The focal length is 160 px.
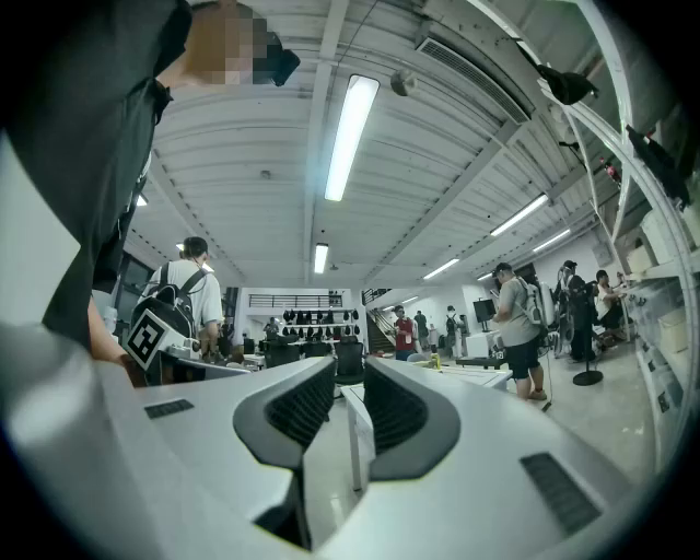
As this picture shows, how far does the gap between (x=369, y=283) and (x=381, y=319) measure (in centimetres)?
140.3

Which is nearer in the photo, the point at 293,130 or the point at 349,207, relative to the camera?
the point at 293,130

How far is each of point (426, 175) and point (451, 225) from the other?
1452 mm

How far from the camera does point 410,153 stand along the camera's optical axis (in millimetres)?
1546

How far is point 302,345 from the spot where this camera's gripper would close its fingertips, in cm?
380.8

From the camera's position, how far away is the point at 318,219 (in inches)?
100.22

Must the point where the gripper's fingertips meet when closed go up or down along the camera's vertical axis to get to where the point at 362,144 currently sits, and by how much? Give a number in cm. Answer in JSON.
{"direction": "up", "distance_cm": 144.7}

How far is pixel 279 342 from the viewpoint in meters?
1.983

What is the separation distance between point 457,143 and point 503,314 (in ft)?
6.311

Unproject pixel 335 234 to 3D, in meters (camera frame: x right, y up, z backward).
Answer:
(-0.305, 0.805, -2.979)

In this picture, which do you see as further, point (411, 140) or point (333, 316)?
point (333, 316)

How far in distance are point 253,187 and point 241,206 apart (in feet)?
1.417

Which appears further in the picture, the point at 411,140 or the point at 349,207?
the point at 349,207

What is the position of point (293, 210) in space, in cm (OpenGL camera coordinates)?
(-85.9, 100.2, -227.1)

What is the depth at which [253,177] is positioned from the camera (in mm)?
1638

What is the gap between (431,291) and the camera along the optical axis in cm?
522.7

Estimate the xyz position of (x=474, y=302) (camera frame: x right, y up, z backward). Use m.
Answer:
(3.753, -0.744, -4.377)

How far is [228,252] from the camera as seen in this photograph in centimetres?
303.5

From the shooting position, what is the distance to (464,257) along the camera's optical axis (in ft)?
12.658

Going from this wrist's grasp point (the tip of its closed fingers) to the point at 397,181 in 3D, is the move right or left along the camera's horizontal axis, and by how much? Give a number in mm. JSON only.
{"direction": "right", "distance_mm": 599}

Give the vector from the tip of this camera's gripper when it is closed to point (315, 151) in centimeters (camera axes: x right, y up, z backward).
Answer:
(-33.3, 124.2, -120.3)

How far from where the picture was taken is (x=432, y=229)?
2.952 m

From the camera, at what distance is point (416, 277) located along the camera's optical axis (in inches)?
202.98

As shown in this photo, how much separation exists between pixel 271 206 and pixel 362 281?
3.375m

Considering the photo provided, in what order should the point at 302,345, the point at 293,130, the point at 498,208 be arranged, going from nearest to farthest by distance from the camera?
1. the point at 293,130
2. the point at 498,208
3. the point at 302,345

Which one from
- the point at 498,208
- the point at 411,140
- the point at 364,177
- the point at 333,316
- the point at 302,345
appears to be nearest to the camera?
the point at 411,140

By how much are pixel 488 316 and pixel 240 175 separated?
6.602m
